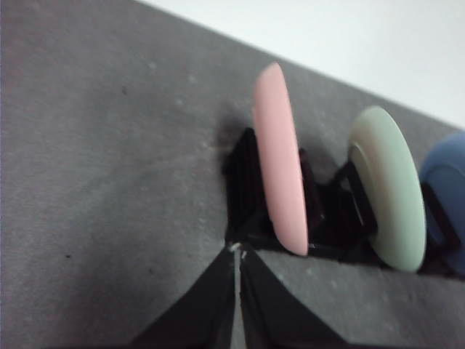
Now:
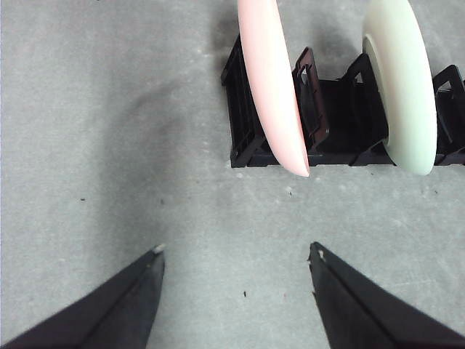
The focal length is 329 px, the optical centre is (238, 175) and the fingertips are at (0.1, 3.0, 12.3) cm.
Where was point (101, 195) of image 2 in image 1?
[88, 255]
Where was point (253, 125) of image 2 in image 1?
[254, 200]
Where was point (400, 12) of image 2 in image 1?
[388, 126]
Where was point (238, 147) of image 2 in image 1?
[235, 225]
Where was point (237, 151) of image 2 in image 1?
[234, 228]
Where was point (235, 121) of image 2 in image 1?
[233, 204]
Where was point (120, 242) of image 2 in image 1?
[98, 308]
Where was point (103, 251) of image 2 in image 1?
[77, 316]
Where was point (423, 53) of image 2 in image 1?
[411, 160]
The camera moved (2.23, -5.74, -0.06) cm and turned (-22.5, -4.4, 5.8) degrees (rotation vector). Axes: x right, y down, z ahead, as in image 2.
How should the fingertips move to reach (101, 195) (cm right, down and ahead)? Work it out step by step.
Same point in image 1: (88, 255)
Lens distortion: small
Without the rotation = (88, 255) rotated by (22.5, 4.4, -5.8) degrees = (123, 136)
Disparity in y = 136 − 195 = -59 px
Pixels from centre = 136 − 175 = -39 px
Depth = (focal length × move down − pixels from centre × move ahead) / disparity = (329 × (-5.74) − (-39) × (-0.06)) / (-59) = (-1888.46 − 2.34) / (-59) = -1890.8 / (-59) = 32.0 cm
Right of the camera = (x − centre x) × depth / focal length = (101 − 238) × 32.0 / 329 = -13.3 cm
Down from the camera = (y − centre y) × depth / focal length = (195 − 175) × 32.0 / 329 = 1.9 cm
From the fingertips = (right, down, depth) − fingertips = (-13.3, 1.9, 32.0) − (0.1, 3.0, 12.3) = (-13.4, -1.1, 19.7) cm
Between the fingers? no
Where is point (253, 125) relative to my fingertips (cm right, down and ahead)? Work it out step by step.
Same point in image 1: (254, 200)
Lens distortion: small
Without the rotation = (254, 200) rotated by (22.5, 4.4, -5.8) degrees = (277, 64)
Disparity in y = 64 − 125 = -61 px
Pixels from centre = 64 − 175 = -111 px
Depth = (focal length × move down − pixels from centre × move ahead) / disparity = (329 × (-5.74) − (-111) × (-0.06)) / (-61) = (-1888.46 − 6.66) / (-61) = -1895.12 / (-61) = 31.1 cm
Right of the camera = (x − centre x) × depth / focal length = (253 − 238) × 31.1 / 329 = 1.4 cm
Down from the camera = (y − centre y) × depth / focal length = (125 − 175) × 31.1 / 329 = -4.7 cm
From the fingertips = (right, down, depth) − fingertips = (1.4, -4.7, 31.1) − (0.1, 3.0, 12.3) = (1.3, -7.7, 18.8) cm
Between the fingers? no
